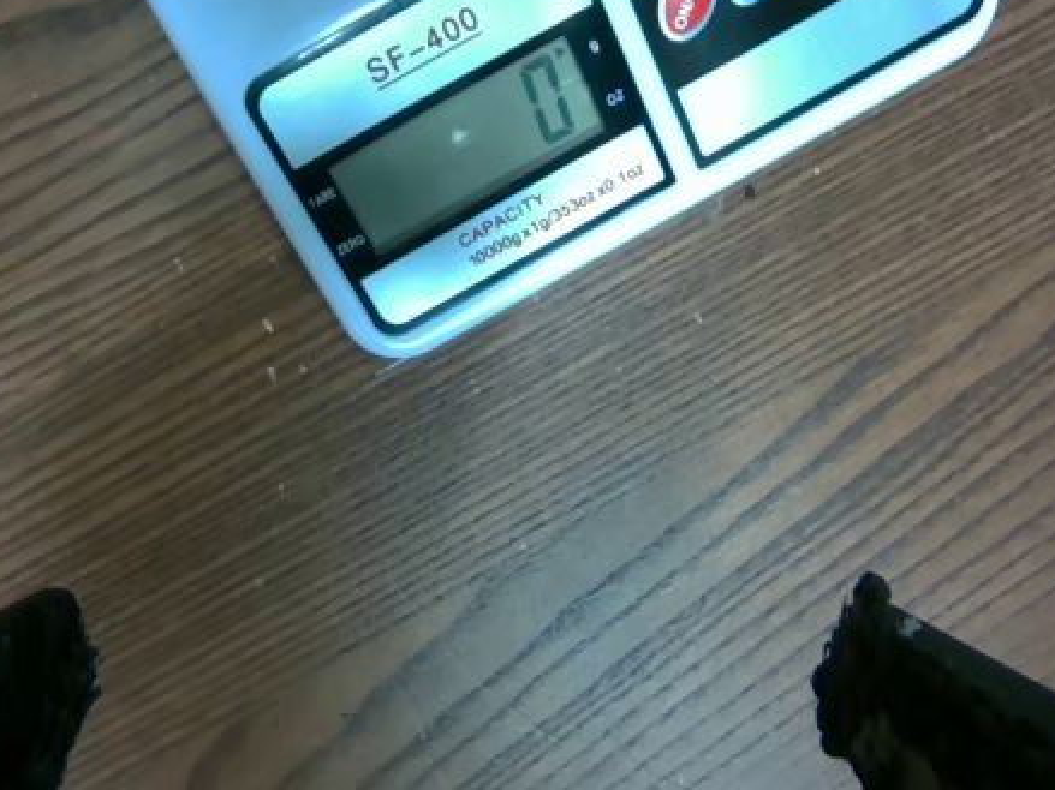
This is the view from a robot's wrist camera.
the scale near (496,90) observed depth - 15 centimeters.
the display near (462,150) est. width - 2 centimeters.
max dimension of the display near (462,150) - 5 centimeters.
